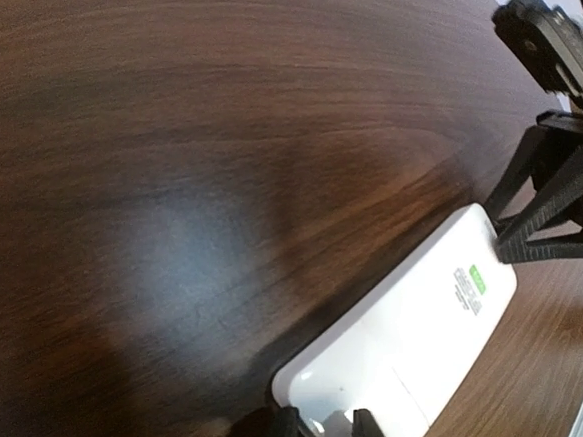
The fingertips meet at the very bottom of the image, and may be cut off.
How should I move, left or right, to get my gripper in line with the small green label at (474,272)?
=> right
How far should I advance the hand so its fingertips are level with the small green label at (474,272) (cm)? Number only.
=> 6.5
